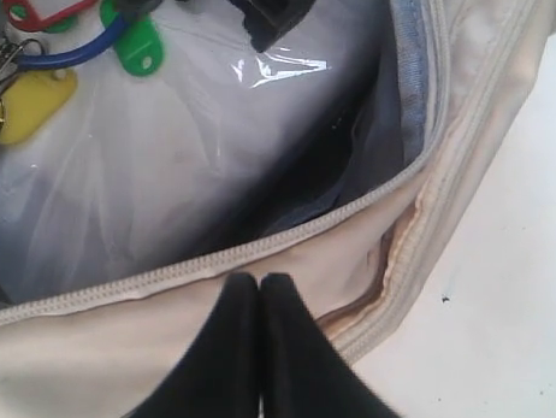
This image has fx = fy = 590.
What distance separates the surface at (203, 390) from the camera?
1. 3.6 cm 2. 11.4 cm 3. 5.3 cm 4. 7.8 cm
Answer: 4
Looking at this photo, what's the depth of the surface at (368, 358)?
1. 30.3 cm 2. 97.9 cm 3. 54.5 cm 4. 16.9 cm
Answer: 1
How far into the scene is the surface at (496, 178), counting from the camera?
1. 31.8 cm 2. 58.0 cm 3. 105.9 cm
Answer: 1
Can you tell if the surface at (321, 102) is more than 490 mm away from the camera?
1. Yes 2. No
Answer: 2
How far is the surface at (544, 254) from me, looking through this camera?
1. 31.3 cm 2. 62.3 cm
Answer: 1
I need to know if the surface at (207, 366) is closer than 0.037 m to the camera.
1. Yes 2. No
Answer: 2
